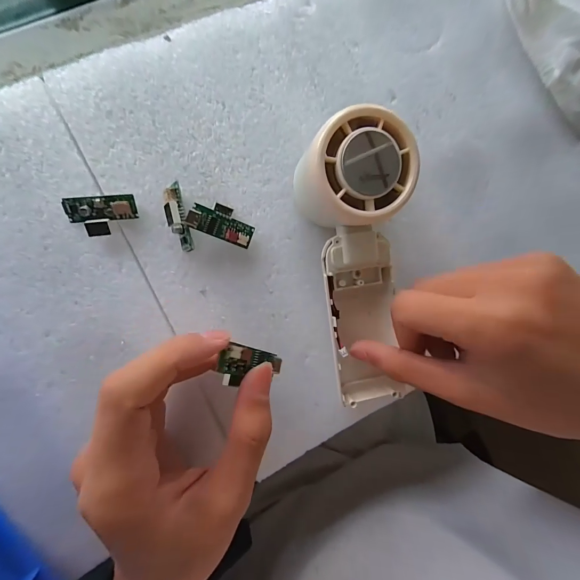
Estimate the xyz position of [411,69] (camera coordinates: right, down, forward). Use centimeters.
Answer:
(8.5, -15.4, 22.1)

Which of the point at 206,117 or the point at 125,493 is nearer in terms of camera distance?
the point at 125,493

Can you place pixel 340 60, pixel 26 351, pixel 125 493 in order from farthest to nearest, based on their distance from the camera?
pixel 340 60, pixel 26 351, pixel 125 493

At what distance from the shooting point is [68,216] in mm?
180

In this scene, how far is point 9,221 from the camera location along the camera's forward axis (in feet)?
0.583

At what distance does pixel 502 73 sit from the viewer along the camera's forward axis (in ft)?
0.765

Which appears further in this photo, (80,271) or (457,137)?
(457,137)

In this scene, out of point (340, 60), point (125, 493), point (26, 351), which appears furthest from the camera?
point (340, 60)

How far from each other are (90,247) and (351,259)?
15.1cm

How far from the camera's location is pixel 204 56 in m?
0.195

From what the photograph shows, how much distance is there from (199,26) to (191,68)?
1.06 inches

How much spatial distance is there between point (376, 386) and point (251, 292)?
100mm

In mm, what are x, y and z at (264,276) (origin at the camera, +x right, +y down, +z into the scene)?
(-16, -8, 201)

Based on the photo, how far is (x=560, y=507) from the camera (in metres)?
0.224

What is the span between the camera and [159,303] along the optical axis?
0.623 ft

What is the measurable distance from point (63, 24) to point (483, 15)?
29.7cm

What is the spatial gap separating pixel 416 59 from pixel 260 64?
112 millimetres

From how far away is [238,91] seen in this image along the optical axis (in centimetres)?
19.8

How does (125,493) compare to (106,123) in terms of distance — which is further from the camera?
(106,123)

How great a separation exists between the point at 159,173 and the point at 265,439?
0.524 feet

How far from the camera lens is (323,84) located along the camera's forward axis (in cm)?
20.8

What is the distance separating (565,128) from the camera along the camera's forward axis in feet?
0.776

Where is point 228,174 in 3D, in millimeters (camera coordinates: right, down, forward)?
(-38, -72, 198)
